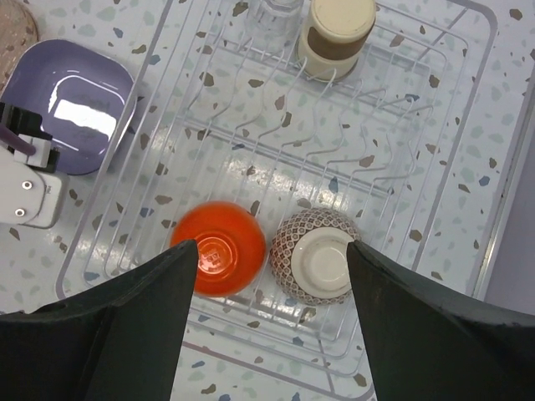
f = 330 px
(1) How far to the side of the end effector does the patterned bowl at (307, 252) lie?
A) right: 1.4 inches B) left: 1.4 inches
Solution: A
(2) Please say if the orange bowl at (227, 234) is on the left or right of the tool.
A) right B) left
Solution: B
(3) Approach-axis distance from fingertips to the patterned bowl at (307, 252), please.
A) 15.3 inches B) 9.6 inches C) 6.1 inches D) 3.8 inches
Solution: D
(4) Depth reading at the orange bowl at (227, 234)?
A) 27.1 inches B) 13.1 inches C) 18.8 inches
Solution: B
